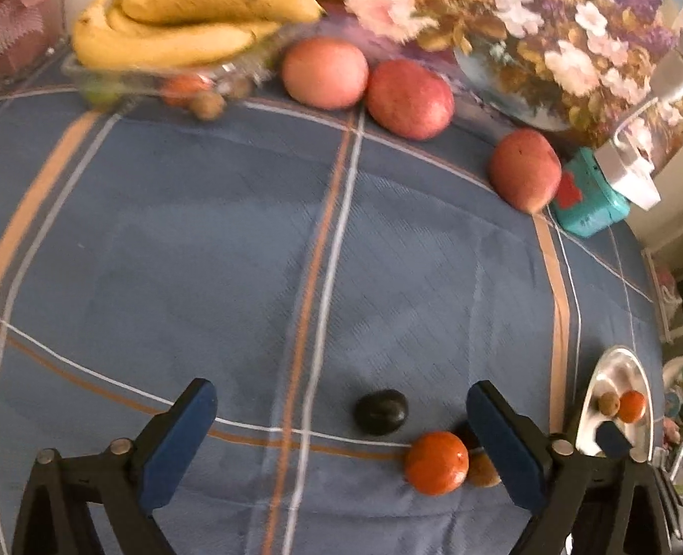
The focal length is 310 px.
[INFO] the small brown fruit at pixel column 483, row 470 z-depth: 13.9 cm.
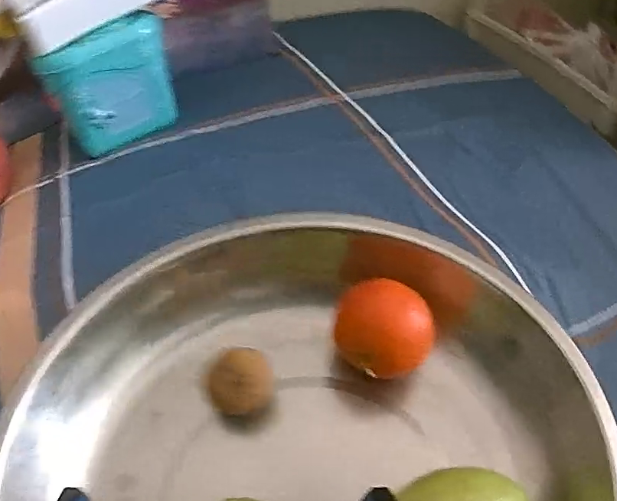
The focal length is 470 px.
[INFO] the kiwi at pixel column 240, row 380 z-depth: 15.9 cm.
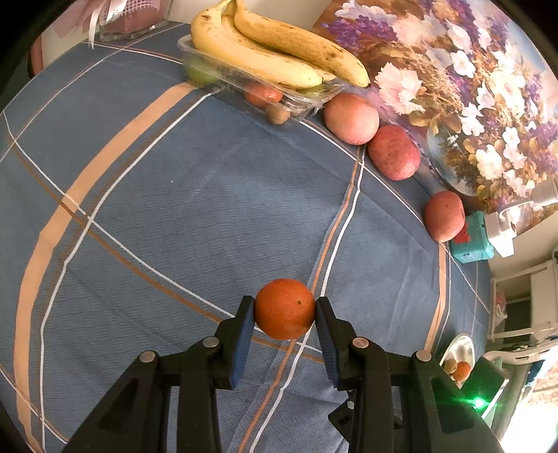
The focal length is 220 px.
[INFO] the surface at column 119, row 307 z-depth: 11.2 cm.
